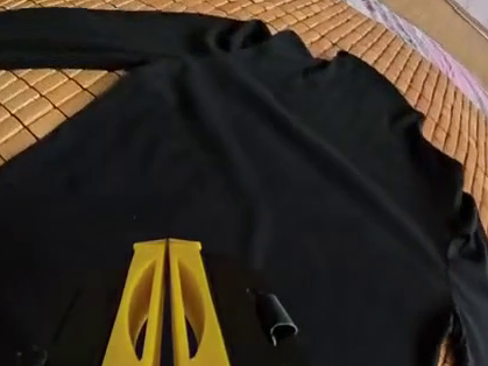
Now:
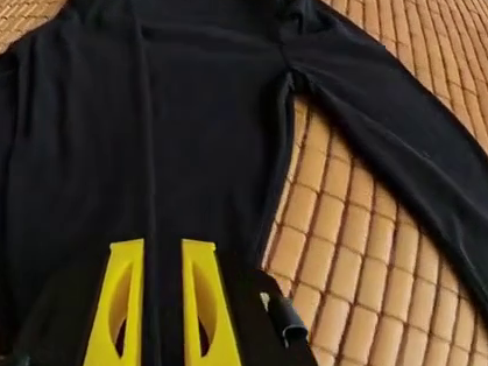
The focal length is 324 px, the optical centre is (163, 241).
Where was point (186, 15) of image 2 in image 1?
[378, 173]
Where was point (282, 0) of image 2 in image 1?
[458, 207]
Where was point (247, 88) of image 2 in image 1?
[416, 310]
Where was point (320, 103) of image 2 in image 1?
[457, 349]
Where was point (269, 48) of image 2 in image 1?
[437, 263]
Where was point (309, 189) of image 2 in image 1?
out of view
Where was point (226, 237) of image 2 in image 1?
out of view
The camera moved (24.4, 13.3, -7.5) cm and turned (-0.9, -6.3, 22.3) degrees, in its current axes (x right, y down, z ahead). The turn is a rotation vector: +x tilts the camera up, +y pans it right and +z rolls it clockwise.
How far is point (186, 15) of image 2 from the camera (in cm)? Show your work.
In image 1: (378, 173)
Lens distortion: too large to triangulate
Depth by eye ≈ 43.2 cm
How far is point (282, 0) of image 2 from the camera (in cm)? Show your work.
In image 1: (458, 207)
Lens distortion: too large to triangulate
Depth by eye ≈ 40.7 cm
